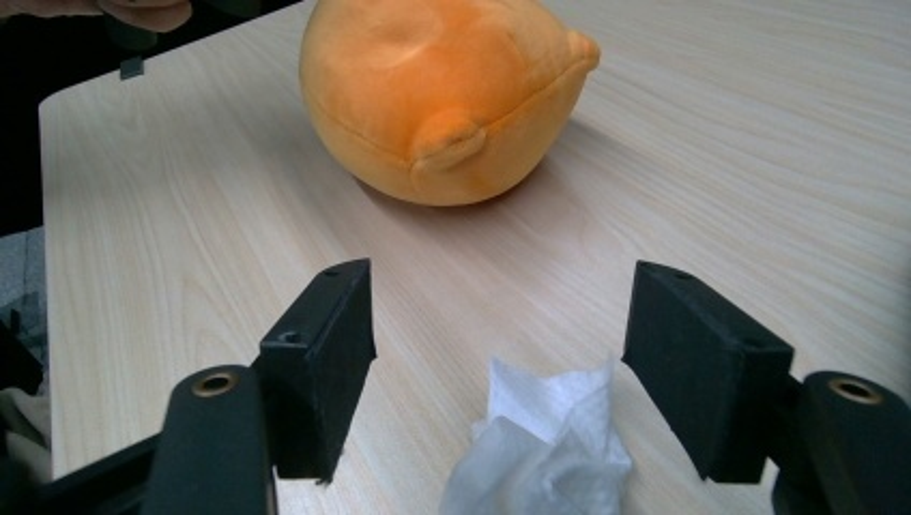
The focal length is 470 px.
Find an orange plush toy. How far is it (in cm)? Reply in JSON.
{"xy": [443, 80], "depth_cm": 18.7}
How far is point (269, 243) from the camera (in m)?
0.255
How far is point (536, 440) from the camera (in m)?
0.124
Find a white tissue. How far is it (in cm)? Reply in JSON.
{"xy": [544, 464], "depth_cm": 11.8}
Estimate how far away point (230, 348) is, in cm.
21.1
